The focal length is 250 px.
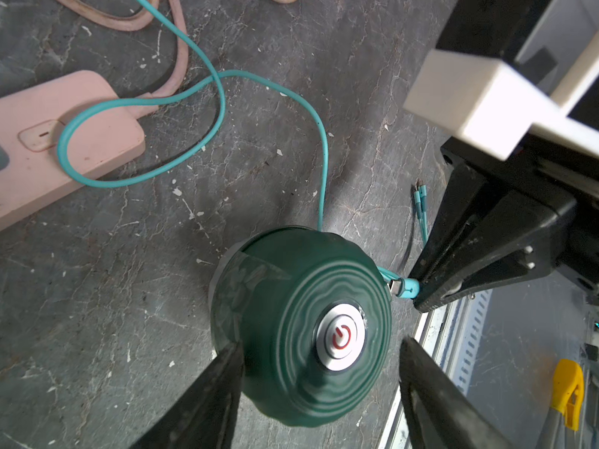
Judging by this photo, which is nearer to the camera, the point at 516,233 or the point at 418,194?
the point at 516,233

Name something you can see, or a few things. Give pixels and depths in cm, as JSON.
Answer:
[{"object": "round silver power button", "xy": [340, 336], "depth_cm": 10.4}]

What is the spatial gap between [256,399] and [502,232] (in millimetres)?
124

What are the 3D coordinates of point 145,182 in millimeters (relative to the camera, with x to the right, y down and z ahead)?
(-103, -27, 178)

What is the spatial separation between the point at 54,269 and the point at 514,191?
246 mm

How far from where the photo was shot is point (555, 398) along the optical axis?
409 mm

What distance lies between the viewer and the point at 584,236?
10.4cm

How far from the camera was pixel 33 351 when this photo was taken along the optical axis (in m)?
0.155

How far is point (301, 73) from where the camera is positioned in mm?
230

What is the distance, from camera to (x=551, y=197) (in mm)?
97

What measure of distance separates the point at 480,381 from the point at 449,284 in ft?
1.059

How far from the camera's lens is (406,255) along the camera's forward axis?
0.285 meters

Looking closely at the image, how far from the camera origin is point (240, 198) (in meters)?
0.204

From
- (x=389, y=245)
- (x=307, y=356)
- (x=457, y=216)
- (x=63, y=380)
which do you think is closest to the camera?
(x=307, y=356)

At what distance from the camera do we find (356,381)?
0.110 m

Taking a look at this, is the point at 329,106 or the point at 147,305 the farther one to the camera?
the point at 329,106

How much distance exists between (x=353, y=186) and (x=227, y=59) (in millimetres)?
152

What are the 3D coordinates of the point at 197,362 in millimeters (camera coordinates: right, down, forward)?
(-72, 91, 189)
